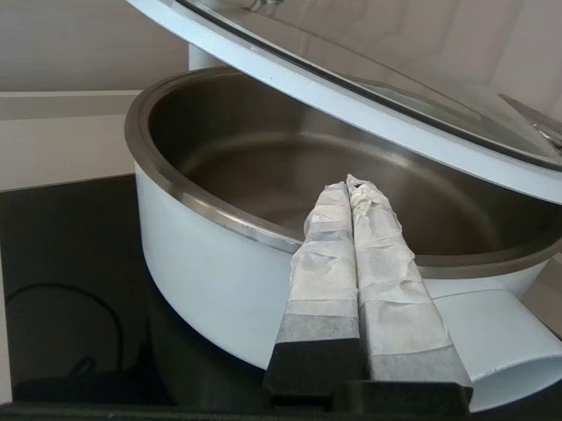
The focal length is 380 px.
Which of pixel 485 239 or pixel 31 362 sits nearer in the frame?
pixel 31 362

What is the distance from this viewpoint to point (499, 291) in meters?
0.180

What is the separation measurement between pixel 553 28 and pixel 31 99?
57.5cm

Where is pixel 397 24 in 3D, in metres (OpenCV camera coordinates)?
(0.163, -0.260, 0.511)

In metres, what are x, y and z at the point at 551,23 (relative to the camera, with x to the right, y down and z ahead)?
(0.263, -0.184, 0.340)

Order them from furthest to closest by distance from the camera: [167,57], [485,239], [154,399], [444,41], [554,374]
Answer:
[167,57] > [444,41] > [485,239] > [154,399] > [554,374]

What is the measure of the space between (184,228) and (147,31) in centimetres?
45.7

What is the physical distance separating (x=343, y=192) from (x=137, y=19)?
1.729 feet

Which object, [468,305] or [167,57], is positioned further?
[167,57]

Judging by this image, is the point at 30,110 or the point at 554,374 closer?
the point at 554,374

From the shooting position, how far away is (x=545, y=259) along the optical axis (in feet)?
0.614

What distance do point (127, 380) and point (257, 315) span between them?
0.088 metres

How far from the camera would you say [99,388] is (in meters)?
0.218

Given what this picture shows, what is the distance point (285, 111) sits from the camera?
422mm

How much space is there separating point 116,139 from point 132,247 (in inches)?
7.97

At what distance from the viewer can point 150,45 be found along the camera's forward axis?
56.2cm

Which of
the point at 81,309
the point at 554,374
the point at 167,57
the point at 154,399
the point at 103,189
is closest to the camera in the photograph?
the point at 554,374

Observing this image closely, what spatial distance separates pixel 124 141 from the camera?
46.2 centimetres

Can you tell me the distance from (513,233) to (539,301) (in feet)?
0.327

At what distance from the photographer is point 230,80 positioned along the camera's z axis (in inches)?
15.09

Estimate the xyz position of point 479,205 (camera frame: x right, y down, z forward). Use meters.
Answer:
(0.184, -0.004, 0.332)

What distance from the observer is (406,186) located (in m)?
0.389

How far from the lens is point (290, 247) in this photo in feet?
0.547
